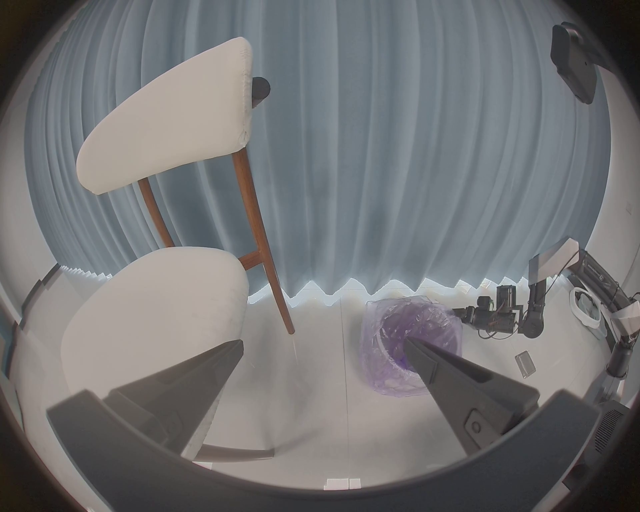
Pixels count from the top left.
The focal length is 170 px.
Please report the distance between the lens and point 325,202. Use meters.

The depth is 0.499 meters.

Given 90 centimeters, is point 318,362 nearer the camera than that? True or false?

true

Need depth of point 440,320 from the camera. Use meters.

Close to 0.398 meters.

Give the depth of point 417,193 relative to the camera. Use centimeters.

54.6 centimeters.

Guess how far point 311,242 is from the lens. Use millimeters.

I'd say 668 millimeters.

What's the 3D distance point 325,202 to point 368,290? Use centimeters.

Roughly 42.7 centimeters in a straight line.

